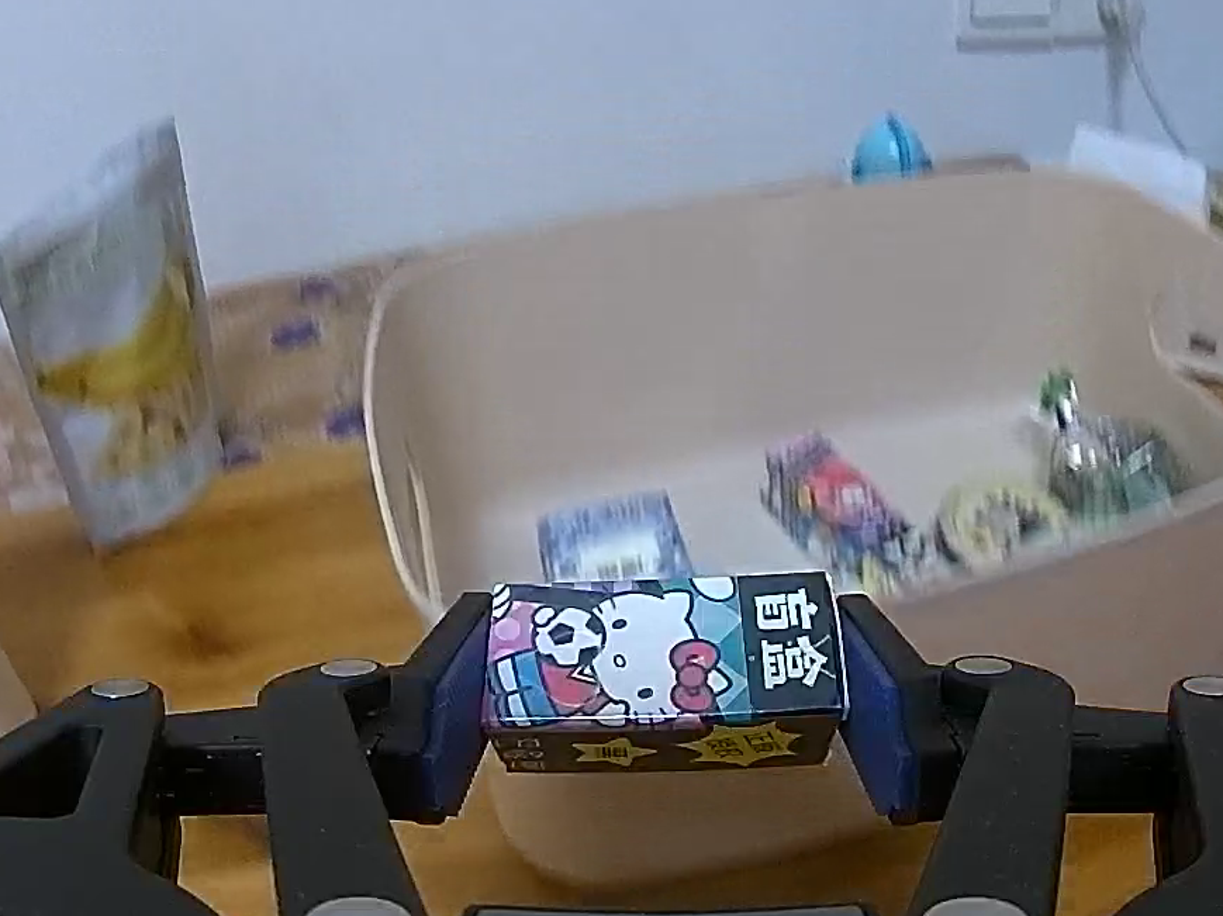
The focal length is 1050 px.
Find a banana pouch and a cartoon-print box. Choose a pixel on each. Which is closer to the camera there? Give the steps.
Banana pouch: at (103, 301), depth ≈ 37.9 cm
Cartoon-print box: at (650, 669), depth ≈ 13.3 cm
Comparison: 13.3 < 37.9
Answer: cartoon-print box
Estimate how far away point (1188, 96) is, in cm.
79.4
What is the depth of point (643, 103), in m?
0.653
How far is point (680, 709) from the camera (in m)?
0.129
